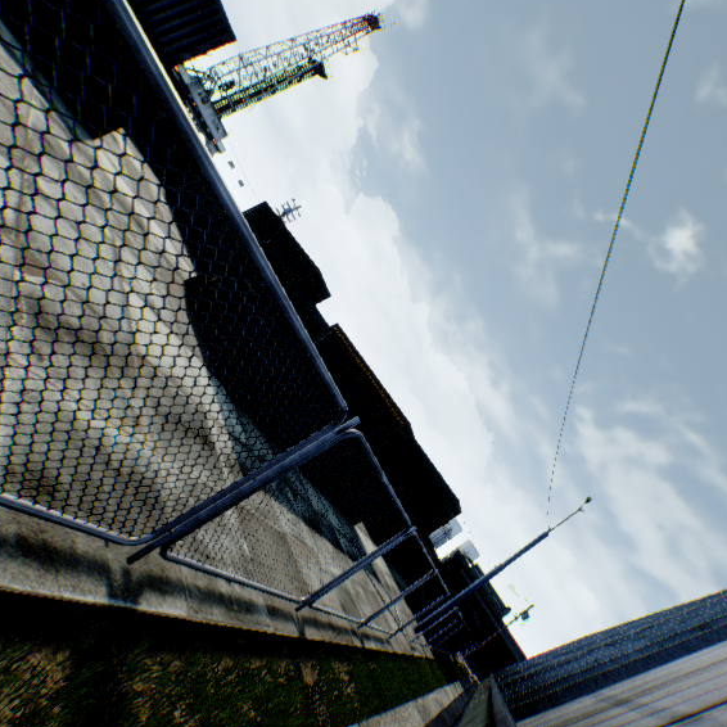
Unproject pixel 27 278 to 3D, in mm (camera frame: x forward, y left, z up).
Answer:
(4532, 3564, 921)

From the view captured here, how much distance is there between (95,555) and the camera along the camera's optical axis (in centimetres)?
323

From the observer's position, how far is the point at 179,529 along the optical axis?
140 inches

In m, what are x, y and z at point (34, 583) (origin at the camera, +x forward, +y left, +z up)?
(2.63, 1.99, -1.33)

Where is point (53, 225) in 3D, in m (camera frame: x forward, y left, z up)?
(5.97, 4.36, 1.96)

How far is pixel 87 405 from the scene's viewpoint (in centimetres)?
426

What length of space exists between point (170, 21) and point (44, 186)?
12.8 metres

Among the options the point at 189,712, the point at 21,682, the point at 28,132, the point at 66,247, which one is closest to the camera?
the point at 21,682

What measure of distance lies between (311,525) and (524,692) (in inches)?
249

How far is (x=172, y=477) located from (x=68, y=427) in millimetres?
1587

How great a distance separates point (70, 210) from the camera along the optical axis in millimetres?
6985

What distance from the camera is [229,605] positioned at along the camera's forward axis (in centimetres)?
467

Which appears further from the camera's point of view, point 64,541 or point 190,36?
point 190,36

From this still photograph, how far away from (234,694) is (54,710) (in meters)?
1.94

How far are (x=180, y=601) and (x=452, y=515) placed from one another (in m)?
28.1

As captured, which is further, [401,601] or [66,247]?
[401,601]

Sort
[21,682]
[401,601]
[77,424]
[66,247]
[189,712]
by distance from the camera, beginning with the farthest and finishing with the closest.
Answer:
[401,601] → [66,247] → [77,424] → [189,712] → [21,682]

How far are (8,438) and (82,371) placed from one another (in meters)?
1.59

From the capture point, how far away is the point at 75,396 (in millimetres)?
4137

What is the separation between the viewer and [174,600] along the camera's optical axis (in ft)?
12.5

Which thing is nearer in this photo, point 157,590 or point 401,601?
point 157,590

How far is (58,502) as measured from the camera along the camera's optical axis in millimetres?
3174

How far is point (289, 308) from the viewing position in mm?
2551
